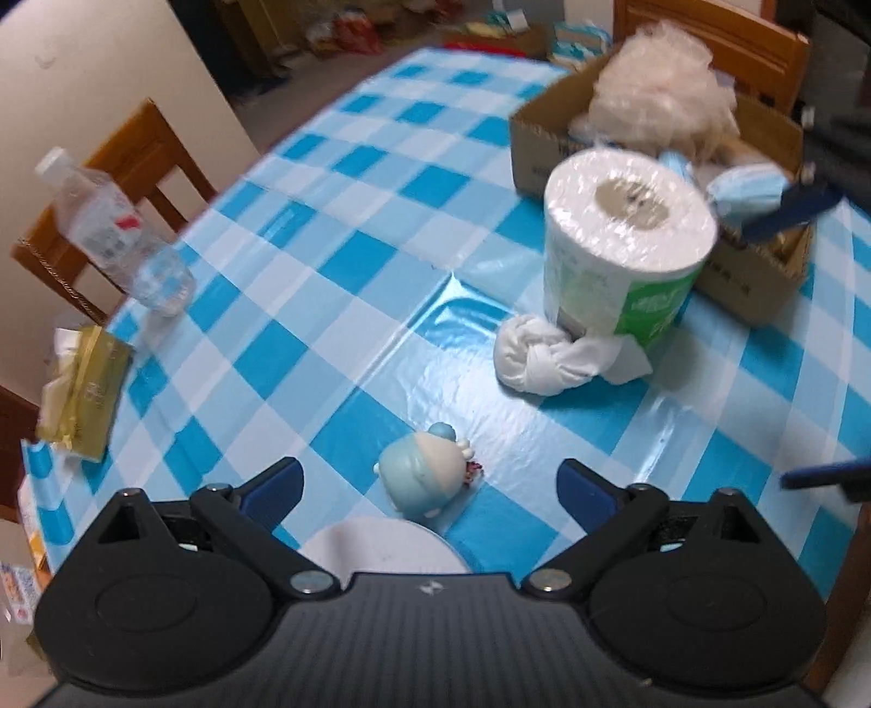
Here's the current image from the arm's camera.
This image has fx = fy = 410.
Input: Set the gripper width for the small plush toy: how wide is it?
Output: 52 millimetres
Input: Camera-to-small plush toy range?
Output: 207 millimetres
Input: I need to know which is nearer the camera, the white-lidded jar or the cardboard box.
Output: The white-lidded jar
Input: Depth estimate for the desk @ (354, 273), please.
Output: 330 millimetres
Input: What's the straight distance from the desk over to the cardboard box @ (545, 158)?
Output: 180 millimetres
